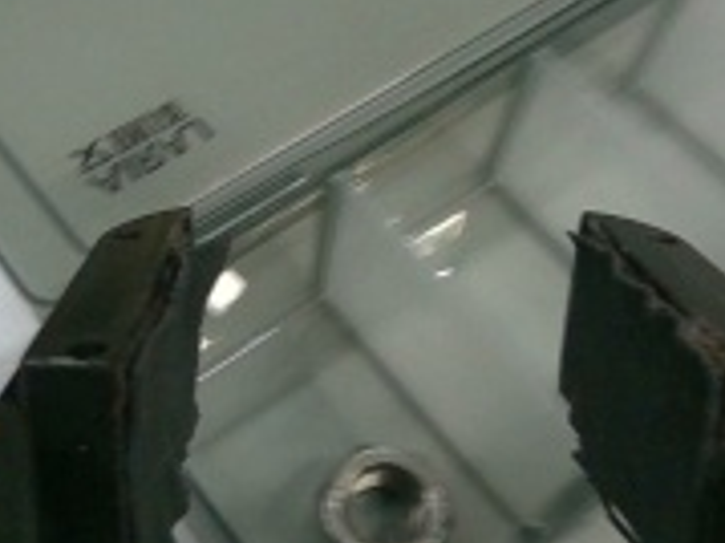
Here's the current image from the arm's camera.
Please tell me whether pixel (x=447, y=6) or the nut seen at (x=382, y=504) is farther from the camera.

It would be pixel (x=447, y=6).

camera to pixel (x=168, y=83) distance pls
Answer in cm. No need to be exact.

Approximately 19 centimetres.

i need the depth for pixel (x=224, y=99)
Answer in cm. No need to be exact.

The depth is 19 centimetres.

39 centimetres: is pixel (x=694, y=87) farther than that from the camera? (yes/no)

No.

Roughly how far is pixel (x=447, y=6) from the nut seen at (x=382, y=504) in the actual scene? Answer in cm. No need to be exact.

It comes to 12 centimetres.

